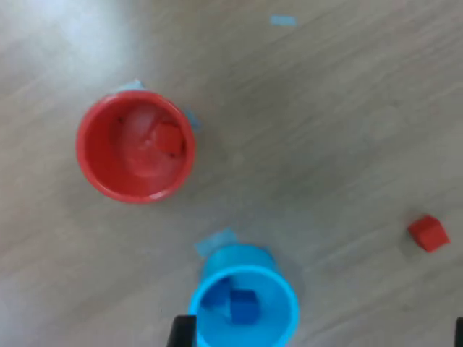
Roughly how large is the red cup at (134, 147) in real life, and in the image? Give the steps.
True size ≈ 9.5 cm
Endpoints: (76, 147), (194, 147)
Apparent size = 194 - 76 = 118 px
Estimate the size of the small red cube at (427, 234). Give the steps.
True size ≈ 3.1 cm
Endpoints: (415, 241), (442, 226)
Apparent size = √((442 - 415)² + (241 - 226)²) = 31 px
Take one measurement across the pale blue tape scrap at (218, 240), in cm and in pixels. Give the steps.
True size ≈ 4.4 cm
Endpoints: (196, 251), (235, 234)
Apparent size = √((235 - 196)² + (251 - 234)²) = 43 px
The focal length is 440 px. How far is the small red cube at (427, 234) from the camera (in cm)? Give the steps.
Distance from the camera = focal length × true size / apparent size = 440 × 3.1 / 31 = 44.0 cm
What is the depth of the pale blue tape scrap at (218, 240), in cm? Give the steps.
Distance from the camera = focal length × true size / apparent size = 440 × 4.4 / 43 = 45.0 cm
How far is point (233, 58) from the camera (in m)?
0.420
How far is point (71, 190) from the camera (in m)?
0.441
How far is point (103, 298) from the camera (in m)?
0.471
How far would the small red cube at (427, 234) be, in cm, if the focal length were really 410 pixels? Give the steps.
Distance from the camera = focal length × true size / apparent size = 410 × 3.1 / 31 = 41.0 cm
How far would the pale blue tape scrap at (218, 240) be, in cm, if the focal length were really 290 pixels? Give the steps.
Distance from the camera = focal length × true size / apparent size = 290 × 4.4 / 43 = 29.7 cm
